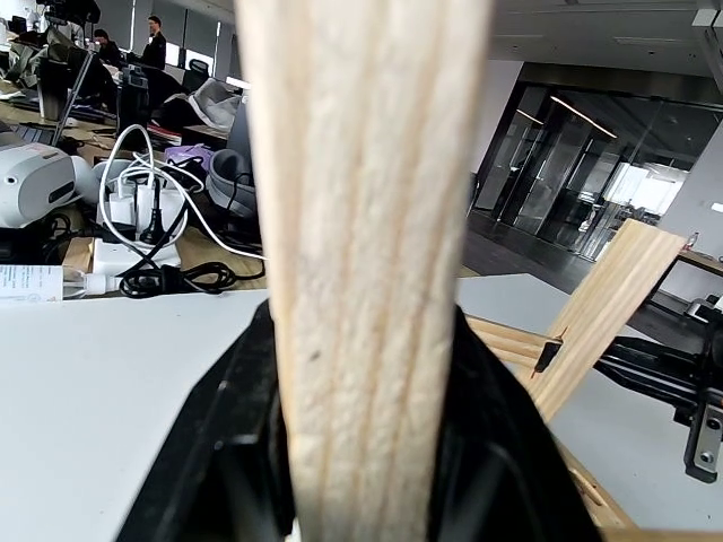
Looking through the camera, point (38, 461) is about 20.6 centimeters away.
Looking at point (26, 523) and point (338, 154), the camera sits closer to point (338, 154).
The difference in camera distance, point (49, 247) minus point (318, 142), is 35.1 centimeters.
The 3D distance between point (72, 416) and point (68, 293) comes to 15.9 centimeters.
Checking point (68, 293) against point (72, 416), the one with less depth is point (72, 416).
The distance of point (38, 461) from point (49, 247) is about 28.9 centimeters.
